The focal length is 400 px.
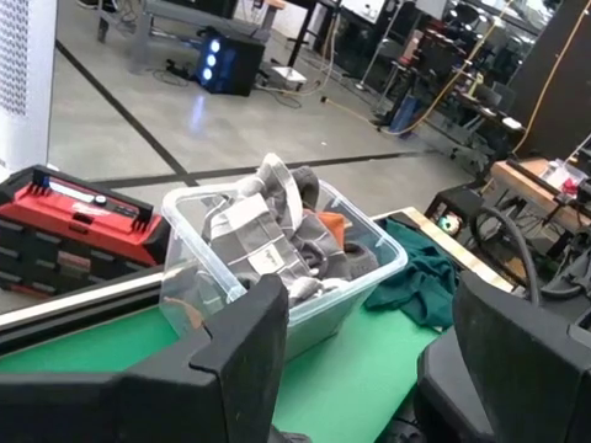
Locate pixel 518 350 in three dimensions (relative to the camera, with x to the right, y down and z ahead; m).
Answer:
(0.041, 0.024, 0.069)

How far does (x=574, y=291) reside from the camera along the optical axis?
1.030ft

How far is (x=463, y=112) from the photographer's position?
476.8 cm

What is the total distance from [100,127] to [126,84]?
2.799 feet

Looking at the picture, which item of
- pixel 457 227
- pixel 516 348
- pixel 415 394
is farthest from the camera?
pixel 457 227

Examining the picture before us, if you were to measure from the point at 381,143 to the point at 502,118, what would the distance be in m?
1.399

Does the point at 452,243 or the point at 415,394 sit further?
the point at 452,243

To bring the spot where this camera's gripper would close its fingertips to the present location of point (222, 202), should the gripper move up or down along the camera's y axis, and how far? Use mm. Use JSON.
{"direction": "up", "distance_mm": 41}

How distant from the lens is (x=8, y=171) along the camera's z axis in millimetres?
1929

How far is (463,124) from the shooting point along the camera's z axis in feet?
15.905

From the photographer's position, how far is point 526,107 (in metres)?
4.519

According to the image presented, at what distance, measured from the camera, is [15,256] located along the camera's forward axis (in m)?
1.369

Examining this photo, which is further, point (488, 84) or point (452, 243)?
point (488, 84)

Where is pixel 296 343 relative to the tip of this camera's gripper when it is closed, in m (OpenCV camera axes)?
(-0.019, 0.121, 0.350)

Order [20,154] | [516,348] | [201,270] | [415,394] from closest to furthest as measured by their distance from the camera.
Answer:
[516,348]
[415,394]
[201,270]
[20,154]

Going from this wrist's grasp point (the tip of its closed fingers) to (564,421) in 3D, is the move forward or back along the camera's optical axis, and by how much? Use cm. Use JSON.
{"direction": "back", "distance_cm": 5.1}

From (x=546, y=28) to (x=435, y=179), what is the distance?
212.3 centimetres

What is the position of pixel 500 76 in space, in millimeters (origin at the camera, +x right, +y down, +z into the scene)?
(2434, -1721, 4519)

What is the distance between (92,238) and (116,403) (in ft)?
4.558

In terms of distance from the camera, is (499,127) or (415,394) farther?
(499,127)

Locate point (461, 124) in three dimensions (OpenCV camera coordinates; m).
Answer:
(2.094, -1.223, 4.865)

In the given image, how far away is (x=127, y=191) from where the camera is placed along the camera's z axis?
89.11 inches

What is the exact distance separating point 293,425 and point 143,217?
1076 mm

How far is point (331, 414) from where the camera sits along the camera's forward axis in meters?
0.456

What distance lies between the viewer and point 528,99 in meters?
4.472

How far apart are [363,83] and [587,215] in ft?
13.807

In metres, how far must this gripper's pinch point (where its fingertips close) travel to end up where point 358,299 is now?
0.409
